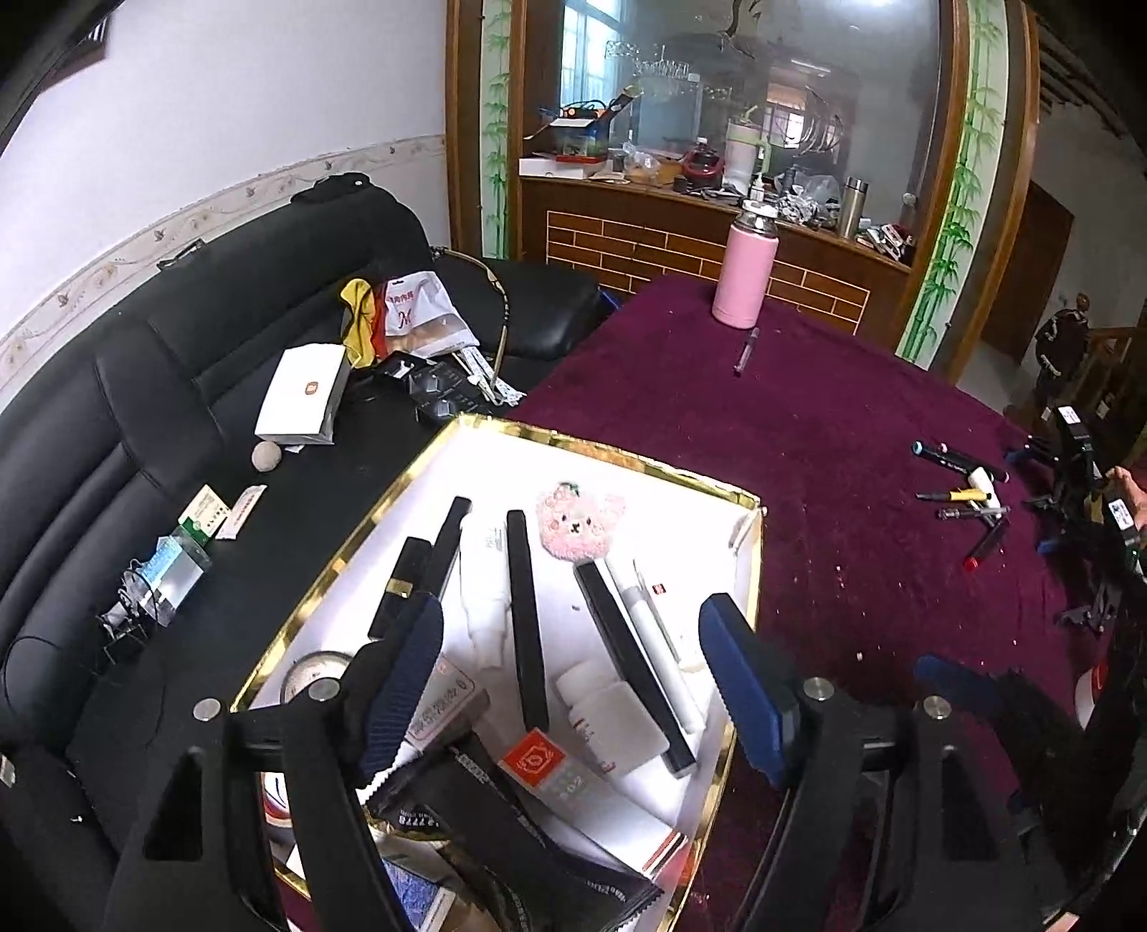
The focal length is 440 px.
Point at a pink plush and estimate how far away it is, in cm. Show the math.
Position in the image: (580, 527)
Edge pixels: (537, 512), (611, 535)
Size in the image = √((611 − 537)² + (535 − 512)²) = 77 px
Physical size ≈ 5.0 cm
Distance from the camera = focal length × physical size ÷ size in the image = 440 × 5.0 ÷ 77 = 28.6 cm
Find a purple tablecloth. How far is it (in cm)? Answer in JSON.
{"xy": [825, 430], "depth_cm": 41.7}
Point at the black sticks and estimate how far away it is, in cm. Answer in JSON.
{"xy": [524, 616], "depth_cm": 24.3}
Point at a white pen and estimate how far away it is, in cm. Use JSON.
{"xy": [649, 631], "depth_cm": 24.5}
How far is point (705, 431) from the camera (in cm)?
39.6
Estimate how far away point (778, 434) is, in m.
0.403
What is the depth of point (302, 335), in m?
0.865
